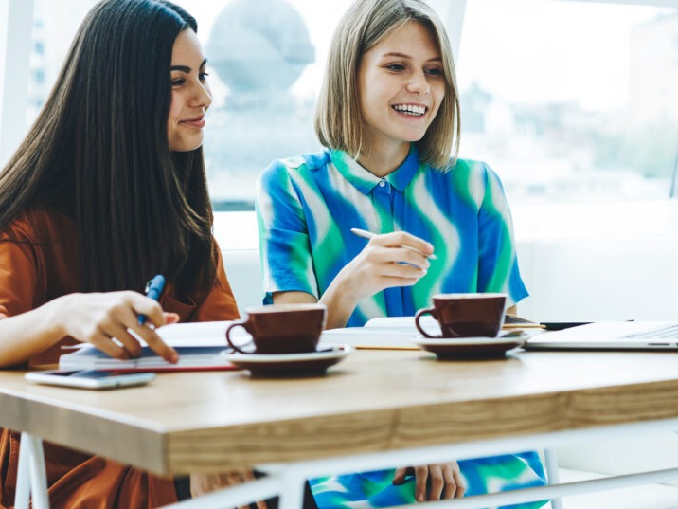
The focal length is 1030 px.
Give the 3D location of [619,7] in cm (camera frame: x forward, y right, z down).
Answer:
(375, 102, -90)

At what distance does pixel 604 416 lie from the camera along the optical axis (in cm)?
100

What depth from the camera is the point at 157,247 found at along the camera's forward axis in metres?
1.78

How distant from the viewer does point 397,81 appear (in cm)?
211

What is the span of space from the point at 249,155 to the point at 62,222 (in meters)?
1.60

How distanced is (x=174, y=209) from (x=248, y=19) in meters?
1.47

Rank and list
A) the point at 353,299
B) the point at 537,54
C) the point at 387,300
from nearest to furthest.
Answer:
the point at 353,299 < the point at 387,300 < the point at 537,54

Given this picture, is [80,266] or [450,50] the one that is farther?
[450,50]

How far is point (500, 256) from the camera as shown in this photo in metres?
2.14

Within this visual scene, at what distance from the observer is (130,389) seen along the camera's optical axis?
1.06 metres

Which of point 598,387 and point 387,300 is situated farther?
point 387,300

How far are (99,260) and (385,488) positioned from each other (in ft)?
1.96

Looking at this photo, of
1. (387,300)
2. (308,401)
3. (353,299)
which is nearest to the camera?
(308,401)

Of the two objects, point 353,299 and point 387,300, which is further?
point 387,300

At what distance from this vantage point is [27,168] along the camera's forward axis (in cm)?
170

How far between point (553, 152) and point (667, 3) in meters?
0.65

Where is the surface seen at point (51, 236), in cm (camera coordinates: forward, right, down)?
(169, -47, -3)

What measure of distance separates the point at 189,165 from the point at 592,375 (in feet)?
3.51

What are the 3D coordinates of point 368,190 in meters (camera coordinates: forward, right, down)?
(2.08, 0.06, -0.13)

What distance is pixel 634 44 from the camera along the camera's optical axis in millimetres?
3840

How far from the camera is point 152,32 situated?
1815mm

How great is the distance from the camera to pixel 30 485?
141cm

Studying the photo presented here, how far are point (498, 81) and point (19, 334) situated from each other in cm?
265
